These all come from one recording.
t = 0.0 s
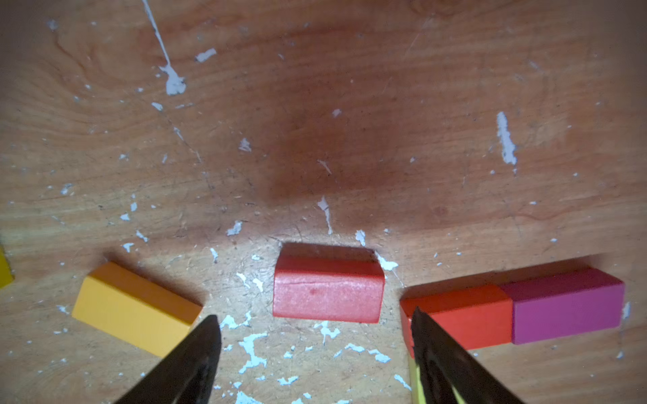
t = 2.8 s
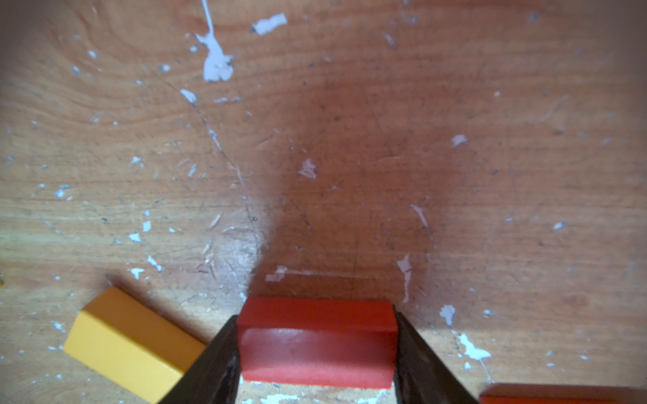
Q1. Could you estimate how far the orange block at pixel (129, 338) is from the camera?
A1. 0.095 metres

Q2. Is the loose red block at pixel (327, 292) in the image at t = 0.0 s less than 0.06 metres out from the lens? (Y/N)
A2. N

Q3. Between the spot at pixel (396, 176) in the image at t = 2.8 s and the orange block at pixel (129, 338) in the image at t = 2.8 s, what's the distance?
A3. 0.125 metres

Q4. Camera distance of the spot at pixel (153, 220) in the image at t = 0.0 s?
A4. 0.130 metres

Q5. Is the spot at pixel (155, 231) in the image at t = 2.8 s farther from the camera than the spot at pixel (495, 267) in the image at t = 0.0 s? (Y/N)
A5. N

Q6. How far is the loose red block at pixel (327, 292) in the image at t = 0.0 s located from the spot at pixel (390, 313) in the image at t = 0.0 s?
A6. 0.051 metres

